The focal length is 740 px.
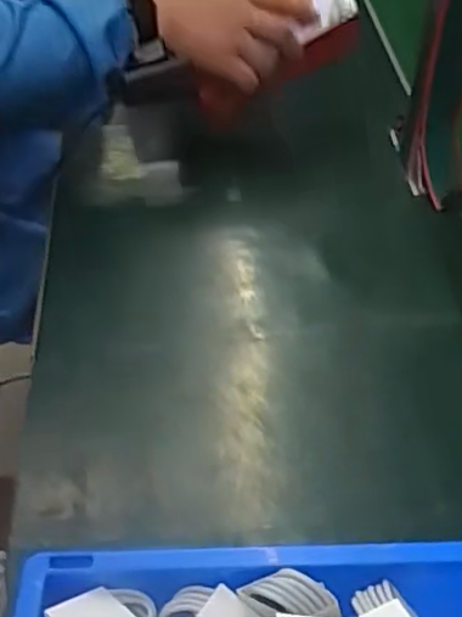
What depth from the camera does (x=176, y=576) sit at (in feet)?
1.23

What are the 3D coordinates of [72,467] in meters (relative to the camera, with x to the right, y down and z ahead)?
(-0.200, 0.203, 0.927)

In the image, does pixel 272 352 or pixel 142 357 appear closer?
pixel 272 352

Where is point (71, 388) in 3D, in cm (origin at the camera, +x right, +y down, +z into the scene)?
(-18.6, 9.7, 87.6)

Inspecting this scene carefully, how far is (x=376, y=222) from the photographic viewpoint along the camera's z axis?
751mm

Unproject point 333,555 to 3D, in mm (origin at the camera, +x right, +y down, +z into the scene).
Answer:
(54, 130, 371)

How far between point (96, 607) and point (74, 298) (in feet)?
1.56

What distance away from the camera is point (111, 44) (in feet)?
2.34

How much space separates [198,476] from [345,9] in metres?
0.56

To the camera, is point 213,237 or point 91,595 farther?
point 213,237

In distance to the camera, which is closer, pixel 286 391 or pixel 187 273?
pixel 286 391

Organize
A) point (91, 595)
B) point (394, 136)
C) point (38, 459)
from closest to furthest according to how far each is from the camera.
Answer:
point (91, 595) < point (394, 136) < point (38, 459)

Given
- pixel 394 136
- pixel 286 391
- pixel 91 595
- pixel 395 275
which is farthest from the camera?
pixel 394 136

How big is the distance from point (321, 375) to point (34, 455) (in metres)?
0.49

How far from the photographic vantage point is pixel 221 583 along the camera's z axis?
373 millimetres

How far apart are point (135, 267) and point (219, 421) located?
0.884ft

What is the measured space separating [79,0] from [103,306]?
0.27m

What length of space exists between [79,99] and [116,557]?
488 millimetres

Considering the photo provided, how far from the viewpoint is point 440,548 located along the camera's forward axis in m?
0.38

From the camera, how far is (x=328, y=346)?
1.961 feet

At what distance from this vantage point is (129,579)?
377 mm

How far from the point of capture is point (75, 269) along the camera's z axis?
787 millimetres

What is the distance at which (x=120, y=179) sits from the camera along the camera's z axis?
776 millimetres
